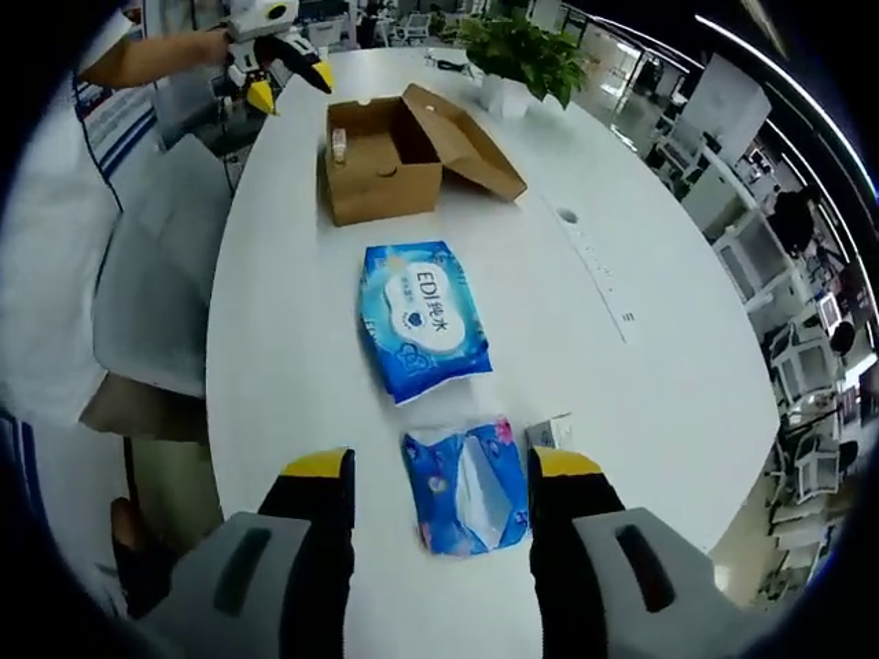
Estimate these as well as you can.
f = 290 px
The picture puts the blue tissue pack @ [422, 326] at a depth of 289 mm.
In camera coordinates, the box @ [404, 137] has a depth of 479 mm.
The physical width of the blue tissue pack @ [422, 326] comes out to 117 mm.
The wet-wipe pack @ [464, 470] has a depth from the camera of 221 mm.
